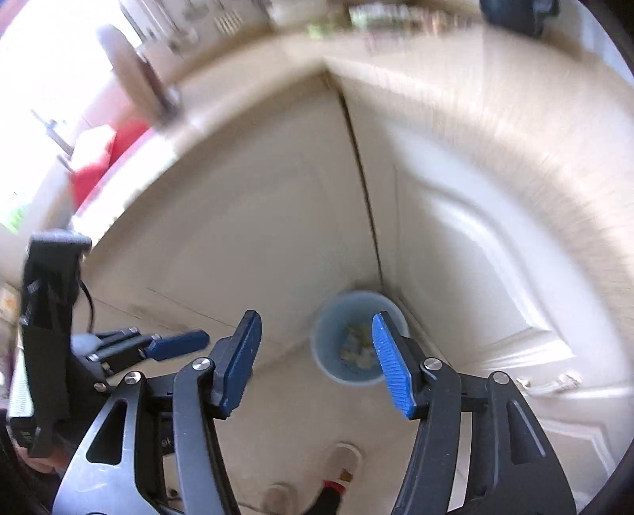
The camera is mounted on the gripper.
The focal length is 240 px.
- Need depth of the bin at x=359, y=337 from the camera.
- 73.2 cm
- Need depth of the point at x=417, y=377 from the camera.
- 6.7 cm
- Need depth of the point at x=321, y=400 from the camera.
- 69.6 cm
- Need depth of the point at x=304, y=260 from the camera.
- 44.6 cm
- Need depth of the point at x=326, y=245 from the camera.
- 43.9 cm
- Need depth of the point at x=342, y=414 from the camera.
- 65.9 cm
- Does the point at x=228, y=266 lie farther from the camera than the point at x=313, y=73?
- Yes
